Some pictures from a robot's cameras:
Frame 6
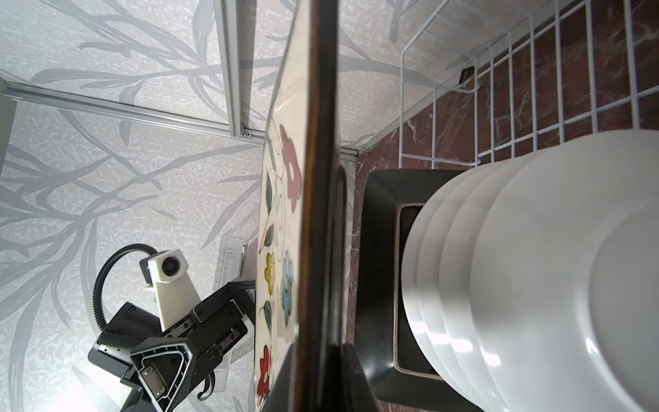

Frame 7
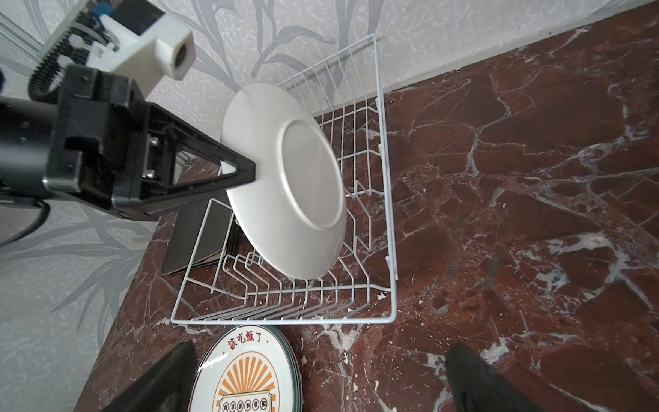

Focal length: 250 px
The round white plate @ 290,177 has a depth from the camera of 22.9 centimeters.
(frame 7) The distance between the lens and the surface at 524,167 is 35.5 centimeters.
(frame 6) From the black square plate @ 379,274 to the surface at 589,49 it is 30.9 centimeters.
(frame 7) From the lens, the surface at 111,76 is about 13.6 centimeters away.
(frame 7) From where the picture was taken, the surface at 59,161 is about 11.9 centimeters away.
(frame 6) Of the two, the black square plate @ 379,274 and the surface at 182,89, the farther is the surface at 182,89.
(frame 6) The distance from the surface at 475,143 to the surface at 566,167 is 25.9 centimeters.
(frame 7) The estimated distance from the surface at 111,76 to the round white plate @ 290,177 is 13.4 centimeters.
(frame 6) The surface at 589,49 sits 27.8 centimeters from the camera.
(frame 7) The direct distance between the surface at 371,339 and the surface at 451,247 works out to 15.8 centimeters.
